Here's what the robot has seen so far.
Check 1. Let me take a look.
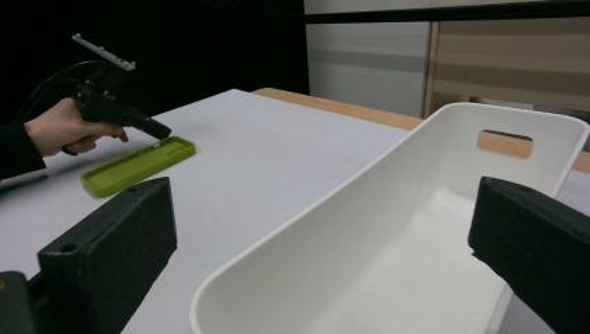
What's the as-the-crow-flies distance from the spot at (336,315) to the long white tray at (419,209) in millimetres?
133 mm
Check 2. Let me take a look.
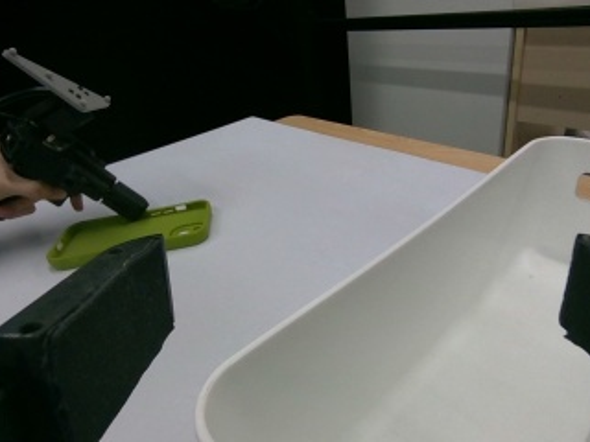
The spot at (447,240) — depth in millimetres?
208 mm
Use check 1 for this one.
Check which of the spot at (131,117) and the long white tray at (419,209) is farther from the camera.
the spot at (131,117)
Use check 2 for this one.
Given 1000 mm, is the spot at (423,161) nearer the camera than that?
yep
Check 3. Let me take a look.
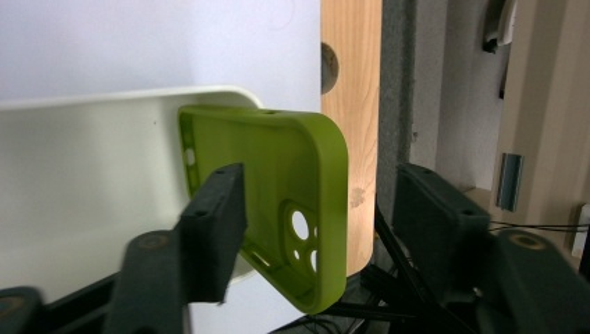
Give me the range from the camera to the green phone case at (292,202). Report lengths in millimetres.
124 mm
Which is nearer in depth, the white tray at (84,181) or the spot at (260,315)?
the white tray at (84,181)
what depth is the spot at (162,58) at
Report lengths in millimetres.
199 mm
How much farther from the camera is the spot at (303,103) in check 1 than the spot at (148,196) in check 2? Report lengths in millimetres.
144 mm
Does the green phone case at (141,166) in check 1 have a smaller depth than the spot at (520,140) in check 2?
yep
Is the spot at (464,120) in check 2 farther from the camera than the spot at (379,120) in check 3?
yep
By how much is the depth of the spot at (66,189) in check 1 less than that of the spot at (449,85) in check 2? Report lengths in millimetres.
1076 mm
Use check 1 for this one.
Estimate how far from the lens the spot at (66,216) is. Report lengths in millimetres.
356 mm
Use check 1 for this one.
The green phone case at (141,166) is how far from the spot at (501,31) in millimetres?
1374 mm
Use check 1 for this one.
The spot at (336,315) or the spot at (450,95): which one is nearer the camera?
the spot at (336,315)
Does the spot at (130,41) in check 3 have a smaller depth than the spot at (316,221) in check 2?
yep
